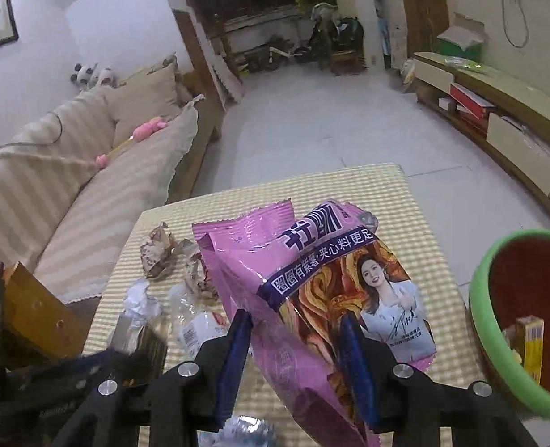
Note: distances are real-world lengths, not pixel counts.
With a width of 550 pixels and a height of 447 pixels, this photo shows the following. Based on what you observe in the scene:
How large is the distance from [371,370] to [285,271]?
0.054 metres

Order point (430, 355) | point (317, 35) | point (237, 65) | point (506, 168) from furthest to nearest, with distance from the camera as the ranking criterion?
point (237, 65) → point (317, 35) → point (506, 168) → point (430, 355)

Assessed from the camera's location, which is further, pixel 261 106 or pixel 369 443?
pixel 261 106

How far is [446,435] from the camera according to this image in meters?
0.149

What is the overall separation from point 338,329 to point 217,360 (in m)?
0.052

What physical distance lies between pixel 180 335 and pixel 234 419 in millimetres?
104

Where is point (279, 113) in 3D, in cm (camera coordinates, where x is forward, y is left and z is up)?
(211.7, -2.4, 90.2)

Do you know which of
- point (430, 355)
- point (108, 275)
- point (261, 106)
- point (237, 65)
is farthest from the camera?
point (237, 65)

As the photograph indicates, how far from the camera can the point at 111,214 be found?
0.763 m

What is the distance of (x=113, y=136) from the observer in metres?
1.413

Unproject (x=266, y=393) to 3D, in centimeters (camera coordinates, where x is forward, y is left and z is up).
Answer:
(23.4, 1.1, -16.7)

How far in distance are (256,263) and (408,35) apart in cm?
284.0

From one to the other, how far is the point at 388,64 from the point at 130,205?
3025mm

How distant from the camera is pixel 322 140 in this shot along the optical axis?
1.573 metres

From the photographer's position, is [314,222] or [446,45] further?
[446,45]

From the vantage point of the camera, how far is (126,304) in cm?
30.7

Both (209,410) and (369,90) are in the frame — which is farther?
(369,90)

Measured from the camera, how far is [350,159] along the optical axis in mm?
1334

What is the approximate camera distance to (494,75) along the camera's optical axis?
0.960m

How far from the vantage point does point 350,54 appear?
8.257 ft

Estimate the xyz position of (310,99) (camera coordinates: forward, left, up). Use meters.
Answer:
(2.213, -0.295, 1.085)

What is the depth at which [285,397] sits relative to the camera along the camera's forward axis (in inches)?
4.01

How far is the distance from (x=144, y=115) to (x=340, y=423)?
169.6cm
